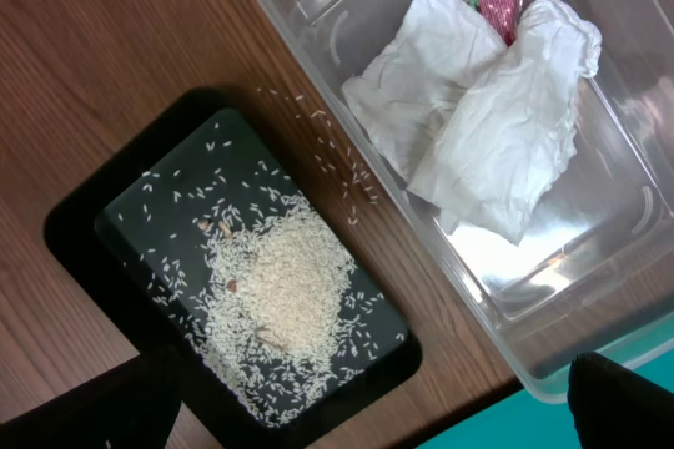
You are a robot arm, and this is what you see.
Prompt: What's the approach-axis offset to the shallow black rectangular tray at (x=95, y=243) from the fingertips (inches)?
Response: Roughly 9.0 in.

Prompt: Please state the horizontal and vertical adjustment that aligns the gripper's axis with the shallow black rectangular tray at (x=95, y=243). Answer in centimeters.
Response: Left: 24.1 cm, down: 9.3 cm.

